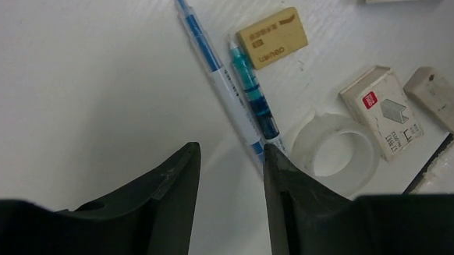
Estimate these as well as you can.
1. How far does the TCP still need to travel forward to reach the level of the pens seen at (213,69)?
The axial distance from the jaws to the pens seen at (213,69) is 41 mm.
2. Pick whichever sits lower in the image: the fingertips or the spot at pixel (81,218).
In the image, the spot at pixel (81,218) appears lower than the fingertips.
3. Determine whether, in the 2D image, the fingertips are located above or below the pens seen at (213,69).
The fingertips appear below the pens seen at (213,69) in the 2D image.
